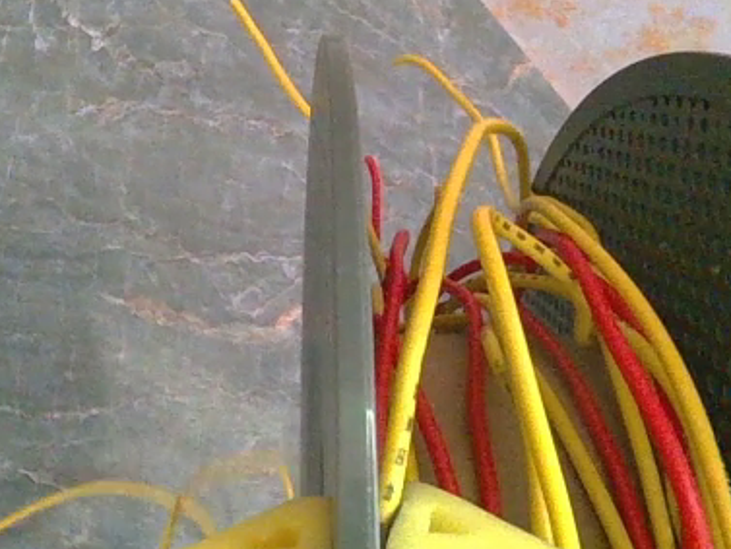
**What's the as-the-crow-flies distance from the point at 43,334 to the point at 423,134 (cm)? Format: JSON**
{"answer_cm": 26.1}

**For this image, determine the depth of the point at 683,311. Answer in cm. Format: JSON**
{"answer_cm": 14.1}

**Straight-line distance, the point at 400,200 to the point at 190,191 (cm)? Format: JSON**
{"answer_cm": 14.2}

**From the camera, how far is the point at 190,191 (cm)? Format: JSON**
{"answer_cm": 36.7}

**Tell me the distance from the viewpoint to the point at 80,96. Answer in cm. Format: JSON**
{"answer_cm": 33.3}

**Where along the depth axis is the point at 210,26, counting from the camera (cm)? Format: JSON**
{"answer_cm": 38.0}

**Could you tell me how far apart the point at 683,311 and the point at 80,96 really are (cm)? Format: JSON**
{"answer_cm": 28.0}

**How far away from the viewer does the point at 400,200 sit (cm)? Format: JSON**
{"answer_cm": 46.2}

